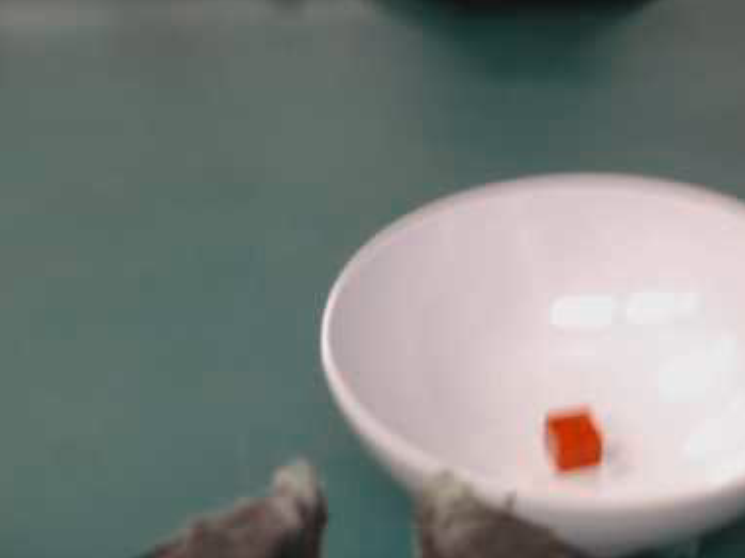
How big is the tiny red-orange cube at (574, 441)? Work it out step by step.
Real size ≈ 1.8 cm
Edge pixels: (569, 411), (579, 468)
Apparent size = √((579 - 569)² + (468 - 411)²) = 58 px
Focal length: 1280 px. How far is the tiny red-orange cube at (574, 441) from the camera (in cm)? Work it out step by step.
Depth = focal length · real size / apparent size = 1280 · 1.8 / 58 = 39.7 cm
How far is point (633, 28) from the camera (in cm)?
67.6
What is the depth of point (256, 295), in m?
0.51
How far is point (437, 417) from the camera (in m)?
0.41
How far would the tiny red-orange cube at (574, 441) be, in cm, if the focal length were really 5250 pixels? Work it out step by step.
Depth = focal length · real size / apparent size = 5250 · 1.8 / 58 = 162.9 cm
